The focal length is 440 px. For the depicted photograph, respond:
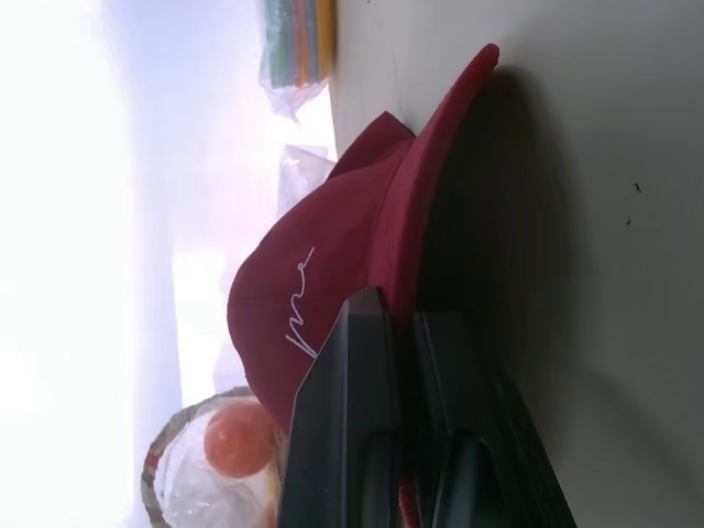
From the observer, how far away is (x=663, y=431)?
0.073 m

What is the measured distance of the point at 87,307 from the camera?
0.662 m

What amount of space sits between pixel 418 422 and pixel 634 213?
2.07 inches

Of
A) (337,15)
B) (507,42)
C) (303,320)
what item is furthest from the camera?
(337,15)

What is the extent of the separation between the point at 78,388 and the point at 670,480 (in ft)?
2.615

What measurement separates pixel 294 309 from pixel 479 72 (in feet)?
0.367

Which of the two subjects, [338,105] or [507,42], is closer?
[507,42]

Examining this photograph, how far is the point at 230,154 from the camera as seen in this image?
0.629 m

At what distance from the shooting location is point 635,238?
0.076 metres

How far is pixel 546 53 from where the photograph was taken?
0.097 meters

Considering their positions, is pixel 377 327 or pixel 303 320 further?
pixel 303 320

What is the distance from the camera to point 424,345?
7.2 cm

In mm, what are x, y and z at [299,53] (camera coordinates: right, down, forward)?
(-59, -242, 489)

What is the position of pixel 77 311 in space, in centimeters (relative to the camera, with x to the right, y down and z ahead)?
(-42.3, 7.1, 66.2)

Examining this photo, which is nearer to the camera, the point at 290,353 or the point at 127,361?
the point at 290,353

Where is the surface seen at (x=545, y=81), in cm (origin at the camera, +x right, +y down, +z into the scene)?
(4.4, -4.2, 9.7)

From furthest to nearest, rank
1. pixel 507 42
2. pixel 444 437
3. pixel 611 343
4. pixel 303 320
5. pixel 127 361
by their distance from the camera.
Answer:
pixel 127 361
pixel 303 320
pixel 507 42
pixel 611 343
pixel 444 437

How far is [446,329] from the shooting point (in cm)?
7.4

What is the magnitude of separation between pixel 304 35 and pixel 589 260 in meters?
0.463

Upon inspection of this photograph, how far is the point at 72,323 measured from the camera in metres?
0.664

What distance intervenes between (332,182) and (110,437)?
706 mm

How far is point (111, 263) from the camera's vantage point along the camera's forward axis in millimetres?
653

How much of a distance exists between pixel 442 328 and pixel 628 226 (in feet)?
0.127
